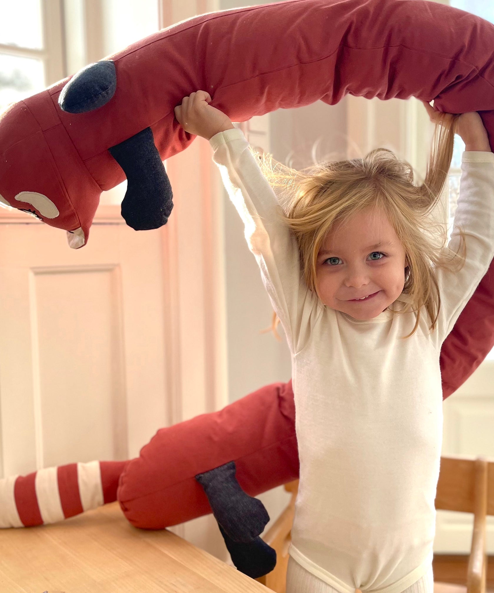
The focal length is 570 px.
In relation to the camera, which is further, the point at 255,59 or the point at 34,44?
the point at 34,44

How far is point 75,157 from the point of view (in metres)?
0.71

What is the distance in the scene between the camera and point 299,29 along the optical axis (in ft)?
2.36

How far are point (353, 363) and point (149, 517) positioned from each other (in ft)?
1.42

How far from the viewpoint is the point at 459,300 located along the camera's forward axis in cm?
83

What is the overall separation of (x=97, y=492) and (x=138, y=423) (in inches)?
8.3

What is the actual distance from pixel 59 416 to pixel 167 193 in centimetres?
58

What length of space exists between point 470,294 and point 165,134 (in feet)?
1.62

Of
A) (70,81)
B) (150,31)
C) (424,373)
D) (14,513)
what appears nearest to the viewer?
(70,81)

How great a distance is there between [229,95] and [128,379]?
659 mm

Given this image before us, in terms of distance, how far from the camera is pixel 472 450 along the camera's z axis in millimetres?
1758

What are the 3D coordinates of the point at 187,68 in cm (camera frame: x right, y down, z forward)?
(-8, -29, 72)

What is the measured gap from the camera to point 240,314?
1438 millimetres

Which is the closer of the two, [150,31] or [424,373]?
[424,373]

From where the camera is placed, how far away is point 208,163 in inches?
47.8

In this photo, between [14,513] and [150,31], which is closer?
[14,513]

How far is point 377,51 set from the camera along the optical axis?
2.40ft

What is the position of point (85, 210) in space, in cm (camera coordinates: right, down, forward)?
(-22, -11, 76)

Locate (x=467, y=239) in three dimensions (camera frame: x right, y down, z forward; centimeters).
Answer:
(32, -8, 83)

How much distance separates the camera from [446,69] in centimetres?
73

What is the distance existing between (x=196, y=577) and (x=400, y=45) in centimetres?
77

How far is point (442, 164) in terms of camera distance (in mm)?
838

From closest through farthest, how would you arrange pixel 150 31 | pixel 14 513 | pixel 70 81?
1. pixel 70 81
2. pixel 14 513
3. pixel 150 31
